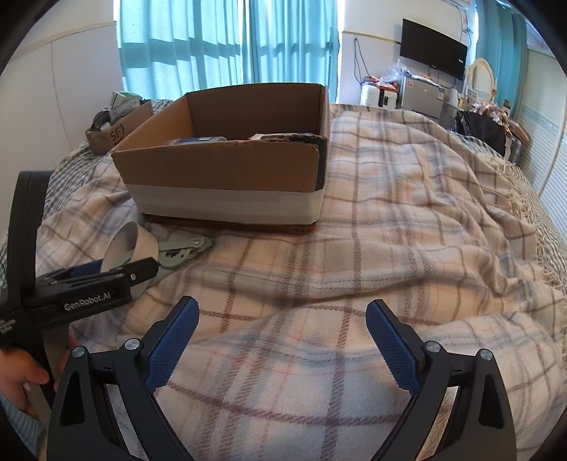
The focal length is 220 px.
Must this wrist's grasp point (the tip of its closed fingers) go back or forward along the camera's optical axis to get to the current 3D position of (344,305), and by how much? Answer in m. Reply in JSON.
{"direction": "forward", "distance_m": 0.023}

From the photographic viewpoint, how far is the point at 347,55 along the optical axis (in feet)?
4.848

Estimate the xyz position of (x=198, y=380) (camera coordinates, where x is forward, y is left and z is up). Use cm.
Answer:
(9.9, 4.8, -8.1)

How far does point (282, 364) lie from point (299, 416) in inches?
1.46

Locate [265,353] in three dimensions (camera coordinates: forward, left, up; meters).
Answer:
(0.117, 0.010, -0.068)

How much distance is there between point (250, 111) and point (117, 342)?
1.125 feet

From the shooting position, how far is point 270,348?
12.1 cm

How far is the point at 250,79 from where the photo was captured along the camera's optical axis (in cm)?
182.8

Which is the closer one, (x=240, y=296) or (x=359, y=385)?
(x=359, y=385)

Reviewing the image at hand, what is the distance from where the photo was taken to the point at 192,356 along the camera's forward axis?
0.377 ft

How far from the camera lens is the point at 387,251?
0.169m

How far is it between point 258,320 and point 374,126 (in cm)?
41.5

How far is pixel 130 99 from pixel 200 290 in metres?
0.641

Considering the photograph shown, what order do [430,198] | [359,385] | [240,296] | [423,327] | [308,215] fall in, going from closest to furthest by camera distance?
[359,385] → [423,327] → [240,296] → [308,215] → [430,198]

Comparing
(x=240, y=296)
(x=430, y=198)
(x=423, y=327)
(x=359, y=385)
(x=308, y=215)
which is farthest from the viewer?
(x=430, y=198)

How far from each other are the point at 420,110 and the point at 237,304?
2.050 m

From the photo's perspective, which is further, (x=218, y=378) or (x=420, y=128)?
(x=420, y=128)

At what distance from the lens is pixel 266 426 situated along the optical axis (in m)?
0.072

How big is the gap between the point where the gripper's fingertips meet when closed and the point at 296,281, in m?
0.046

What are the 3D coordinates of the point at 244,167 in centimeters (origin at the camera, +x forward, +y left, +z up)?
(16.2, 3.0, 5.5)

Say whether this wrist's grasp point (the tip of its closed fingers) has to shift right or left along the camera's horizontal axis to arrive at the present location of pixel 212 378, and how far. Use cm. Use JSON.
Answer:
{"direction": "left", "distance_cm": 4.1}

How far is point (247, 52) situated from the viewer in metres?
1.577

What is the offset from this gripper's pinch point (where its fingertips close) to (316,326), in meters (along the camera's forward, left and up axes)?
(0.014, -0.022, -0.025)

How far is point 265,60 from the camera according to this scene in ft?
5.563

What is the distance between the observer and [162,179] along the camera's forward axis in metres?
0.180

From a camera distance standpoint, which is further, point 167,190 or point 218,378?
point 167,190

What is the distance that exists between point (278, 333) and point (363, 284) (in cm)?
7.4
